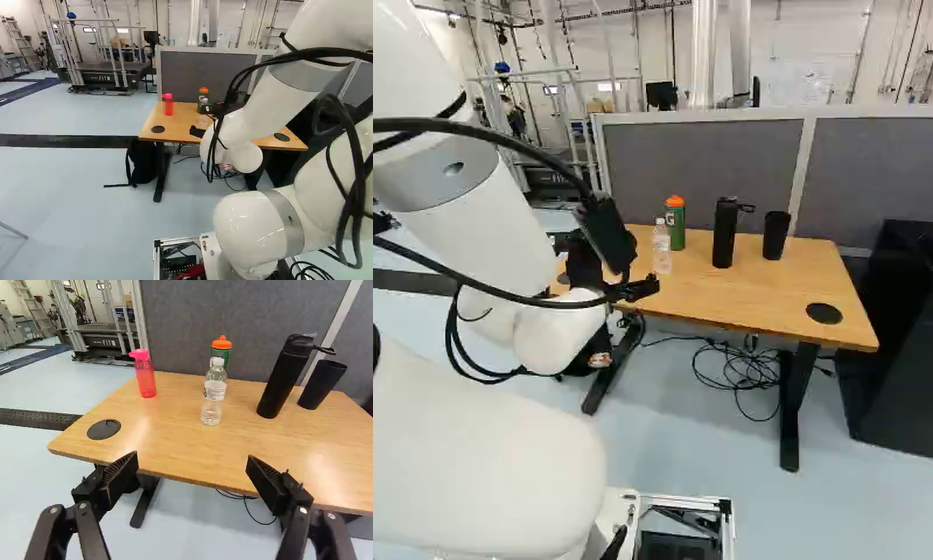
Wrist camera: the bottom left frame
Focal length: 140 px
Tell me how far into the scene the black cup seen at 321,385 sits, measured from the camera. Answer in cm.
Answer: Approximately 48.2 centimeters.
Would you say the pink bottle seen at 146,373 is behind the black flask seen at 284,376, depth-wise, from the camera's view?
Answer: yep
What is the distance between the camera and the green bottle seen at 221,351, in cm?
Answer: 47.8 centimeters from the camera.
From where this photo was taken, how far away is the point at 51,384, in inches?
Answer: The camera is 87.6 inches from the point at 51,384.
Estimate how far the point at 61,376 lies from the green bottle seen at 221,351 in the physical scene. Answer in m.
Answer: That's roughly 3.223 meters.
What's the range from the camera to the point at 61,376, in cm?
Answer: 247.2 centimeters or so.
